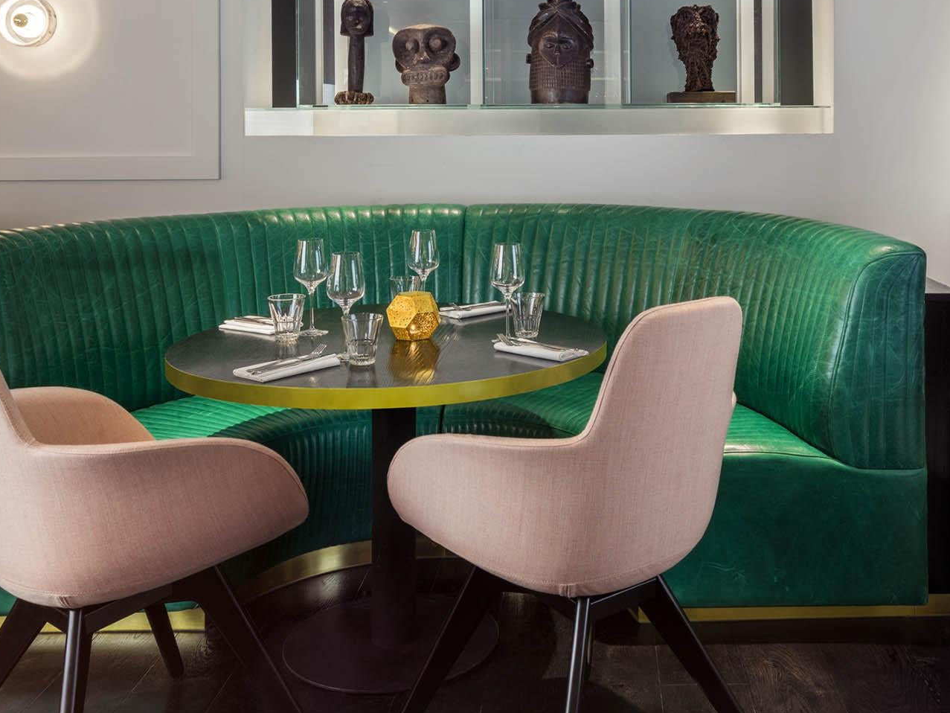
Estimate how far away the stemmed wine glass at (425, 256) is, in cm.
289.1
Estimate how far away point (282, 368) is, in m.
2.229
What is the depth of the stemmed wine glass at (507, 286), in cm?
275.0
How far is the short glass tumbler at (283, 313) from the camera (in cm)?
260.4
